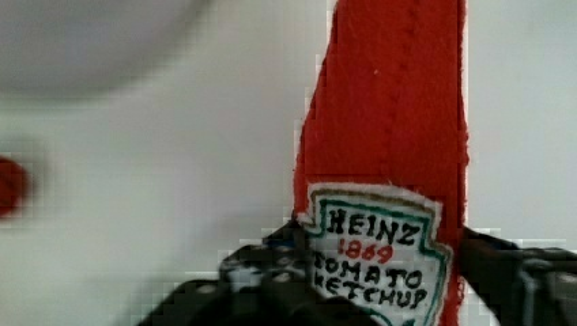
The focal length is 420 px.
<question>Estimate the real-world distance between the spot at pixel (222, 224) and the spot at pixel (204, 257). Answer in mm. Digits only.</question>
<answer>20</answer>
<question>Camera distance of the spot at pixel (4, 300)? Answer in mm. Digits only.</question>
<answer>230</answer>
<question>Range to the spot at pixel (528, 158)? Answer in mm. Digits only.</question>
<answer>228</answer>
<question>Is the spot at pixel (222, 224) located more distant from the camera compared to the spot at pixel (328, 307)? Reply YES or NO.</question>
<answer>YES.</answer>
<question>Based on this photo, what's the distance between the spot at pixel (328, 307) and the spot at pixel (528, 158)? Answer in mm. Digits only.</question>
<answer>187</answer>
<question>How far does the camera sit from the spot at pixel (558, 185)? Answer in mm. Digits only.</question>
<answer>224</answer>
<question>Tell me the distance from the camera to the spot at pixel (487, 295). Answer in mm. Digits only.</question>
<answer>142</answer>
